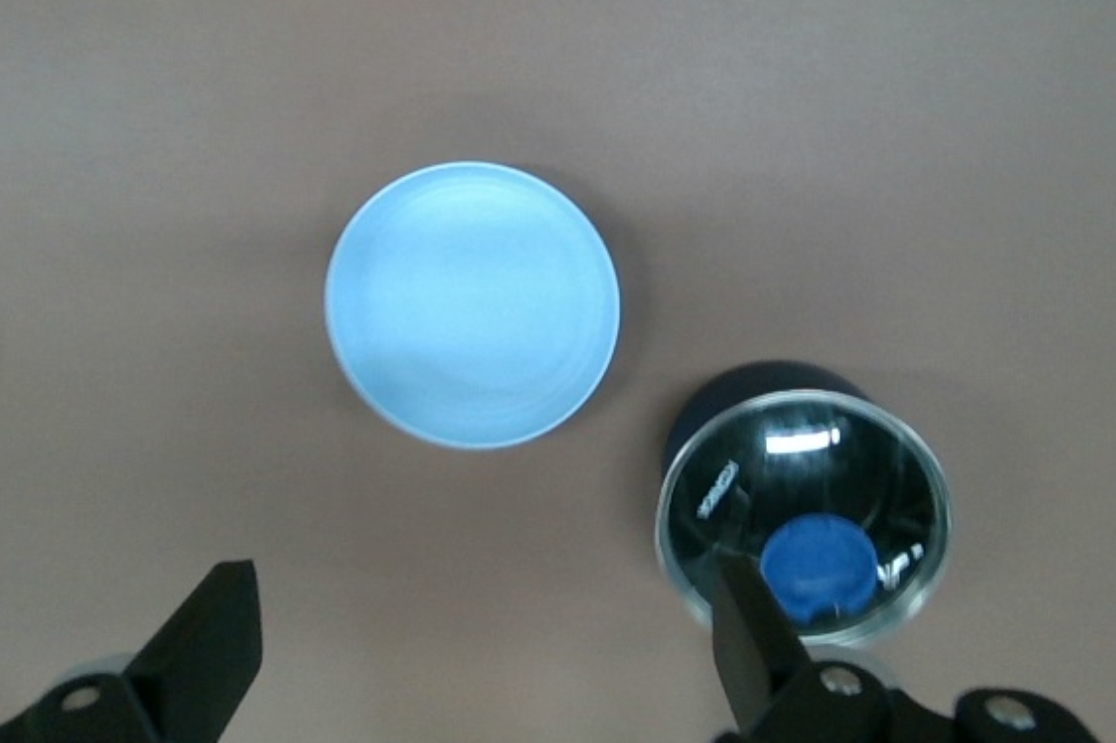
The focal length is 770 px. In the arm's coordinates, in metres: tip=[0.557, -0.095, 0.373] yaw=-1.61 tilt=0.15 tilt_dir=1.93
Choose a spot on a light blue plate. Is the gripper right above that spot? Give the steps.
Light blue plate: pixel (473, 293)
Going straight down, the gripper lands at: (592, 284)
Error right in the picture ≈ -0.084 m
Error up in the picture ≈ -0.007 m
Picture right, in the arm's axes = (cos(yaw), sin(yaw)) = (cos(-1.61), sin(-1.61)) = (-0.039, -0.999)
Picture up, in the arm's axes = (-sin(yaw), cos(yaw)) = (0.999, -0.039)
Move = error right · picture right + error up · picture up = -0.084 · (-0.039, -0.999) + (-0.007) · (0.999, -0.039) = (-0.004, 0.084) m
Target = tip + move = (0.557, -0.095) + (-0.004, 0.084) = (0.553, -0.011) m
Distance to move = √((-0.004)² + 0.084²) = 0.084 m
Lined up (within 0.02 m)? 0.084 ≥ 0.02, so no
